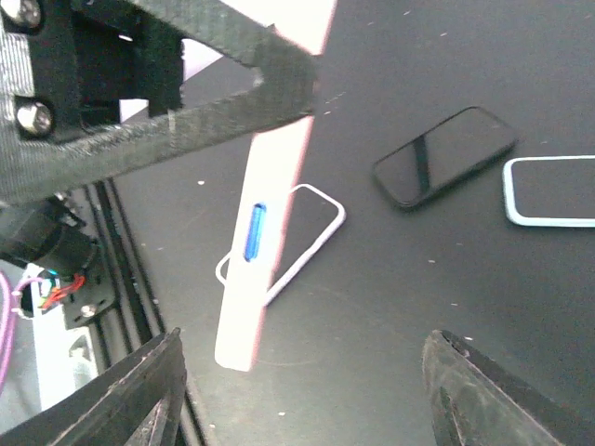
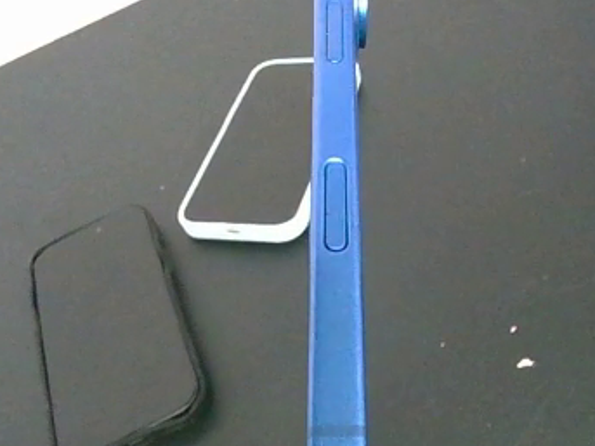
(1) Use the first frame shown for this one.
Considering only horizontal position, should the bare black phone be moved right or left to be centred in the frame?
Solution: left
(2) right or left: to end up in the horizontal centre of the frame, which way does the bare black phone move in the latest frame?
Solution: right
